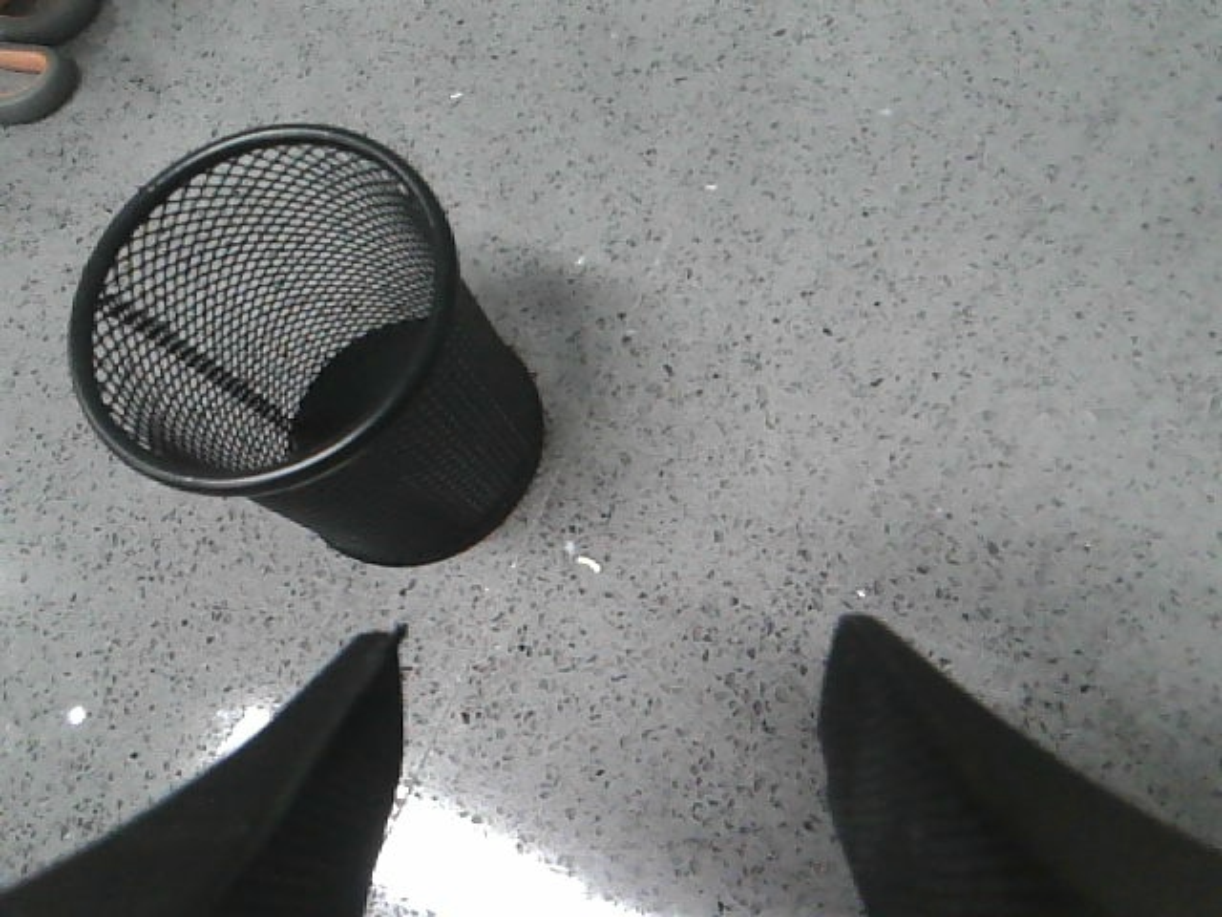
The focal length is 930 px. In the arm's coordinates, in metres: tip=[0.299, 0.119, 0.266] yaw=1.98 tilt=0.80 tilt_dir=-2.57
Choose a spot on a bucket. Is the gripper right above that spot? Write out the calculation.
Bucket: pixel (287, 344)
Going straight down, the gripper lands at: (718, 777)
Offset right in the picture ~ -0.116 m
Offset up in the picture ~ 0.124 m
Picture right, in the arm's axes = (cos(yaw), sin(yaw)) = (cos(1.98), sin(1.98)) = (-0.398, 0.917)
Picture up, in the arm's axes = (-sin(yaw), cos(yaw)) = (-0.917, -0.398)
Move = offset right * picture right + offset up * picture up = -0.116 * (-0.398, 0.917) + 0.124 * (-0.917, -0.398) = (-0.068, -0.156) m
New position = tip + move = (0.299, 0.119) + (-0.068, -0.156) = (0.231, -0.037) m
Distance to move = sqrt((-0.068)**2 + (-0.156)**2) = 0.170 m
Lined up (within 0.02 m)? 0.170 >= 0.02, so no
